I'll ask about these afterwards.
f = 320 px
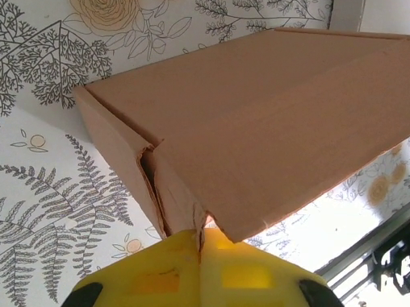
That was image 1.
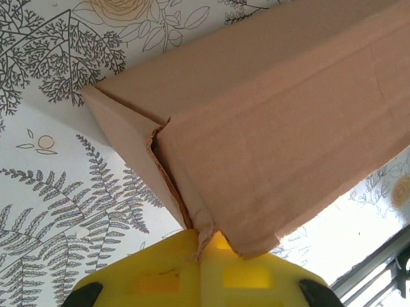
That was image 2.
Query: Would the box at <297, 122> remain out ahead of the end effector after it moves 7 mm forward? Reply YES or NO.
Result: YES
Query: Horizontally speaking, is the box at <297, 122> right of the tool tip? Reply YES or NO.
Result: YES
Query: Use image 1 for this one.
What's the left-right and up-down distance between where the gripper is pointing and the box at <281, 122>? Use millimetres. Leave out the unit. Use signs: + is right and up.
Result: [+29, +25]
